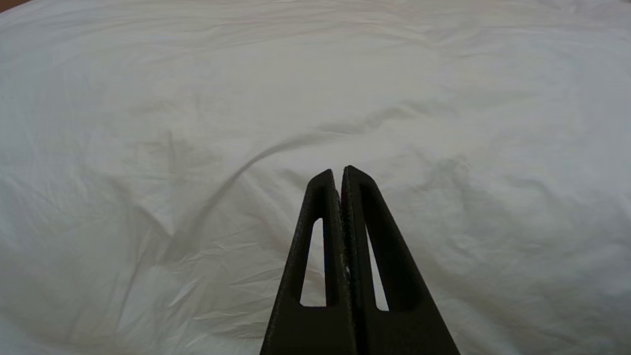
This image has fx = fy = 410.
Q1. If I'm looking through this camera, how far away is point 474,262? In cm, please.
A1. Depth: 44.3 cm.

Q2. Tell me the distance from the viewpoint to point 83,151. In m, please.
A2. Maybe 0.439 m.

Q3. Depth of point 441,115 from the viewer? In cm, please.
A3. Approximately 45.6 cm.

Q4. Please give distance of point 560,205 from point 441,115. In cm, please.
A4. That's roughly 15.4 cm.

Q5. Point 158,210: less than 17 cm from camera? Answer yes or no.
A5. no

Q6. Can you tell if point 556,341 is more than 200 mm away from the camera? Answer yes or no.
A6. yes

